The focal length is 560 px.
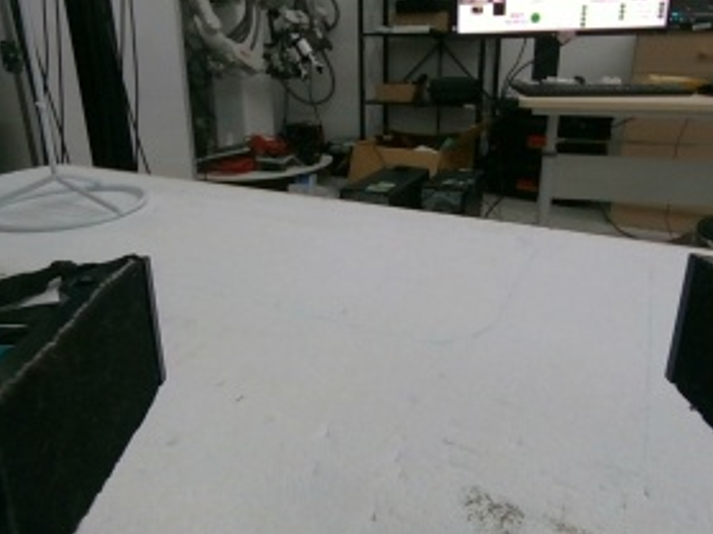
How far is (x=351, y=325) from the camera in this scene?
0.283m

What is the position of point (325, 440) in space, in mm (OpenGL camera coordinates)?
(-11, -63, -203)

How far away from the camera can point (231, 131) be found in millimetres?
3075

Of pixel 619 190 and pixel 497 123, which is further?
pixel 497 123

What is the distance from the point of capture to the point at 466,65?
10.267 feet

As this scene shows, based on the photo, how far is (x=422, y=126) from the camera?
329.7cm

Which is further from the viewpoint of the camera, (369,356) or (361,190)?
(361,190)

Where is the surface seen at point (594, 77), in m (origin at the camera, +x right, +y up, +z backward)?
(1.210, 0.964, -2.807)

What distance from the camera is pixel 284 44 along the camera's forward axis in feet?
10.059

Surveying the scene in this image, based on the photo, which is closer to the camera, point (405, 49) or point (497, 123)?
point (497, 123)

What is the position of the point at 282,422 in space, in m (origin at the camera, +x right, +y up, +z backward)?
(-0.028, -0.059, -0.212)

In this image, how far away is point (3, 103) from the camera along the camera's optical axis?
1970mm

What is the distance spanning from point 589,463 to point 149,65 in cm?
243.5

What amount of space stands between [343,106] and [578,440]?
340.1cm

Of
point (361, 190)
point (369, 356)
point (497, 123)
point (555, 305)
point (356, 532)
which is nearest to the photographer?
point (356, 532)

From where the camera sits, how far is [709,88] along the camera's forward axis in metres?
1.404

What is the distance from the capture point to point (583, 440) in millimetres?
201

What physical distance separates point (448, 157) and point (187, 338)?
8.079ft

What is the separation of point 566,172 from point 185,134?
5.353 feet

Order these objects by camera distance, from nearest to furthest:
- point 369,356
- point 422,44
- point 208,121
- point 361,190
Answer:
point 369,356, point 361,190, point 208,121, point 422,44

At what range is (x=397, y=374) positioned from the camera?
0.794 feet

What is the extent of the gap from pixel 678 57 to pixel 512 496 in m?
2.432

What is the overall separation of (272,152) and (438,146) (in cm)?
89.8
